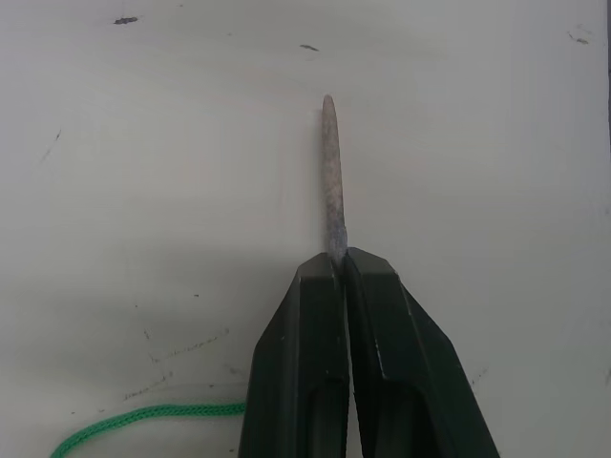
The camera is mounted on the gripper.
When you look at this picture and think about how far things are from the camera, which would you say is nearer, the surface at [212, 370] or the surface at [57, 131]? Tell me briefly.
The surface at [212, 370], I think.
Estimate, in the real 3D scene, the distance from the surface at [210, 361] to the surface at [57, 131]. Round it. Tell me briefly.
Roughly 3 in in a straight line.
So how far is the surface at [142, 398] from the surface at [430, 197]? Round it. Tell me briefly.
About 4 in, straight-line.
Depth to the surface at [142, 398], please. Round it. Tell me briefly.
Somewhere near 4 in.
7.8 in: is the surface at [123, 31] farther than that from the camera? True or false?
False.
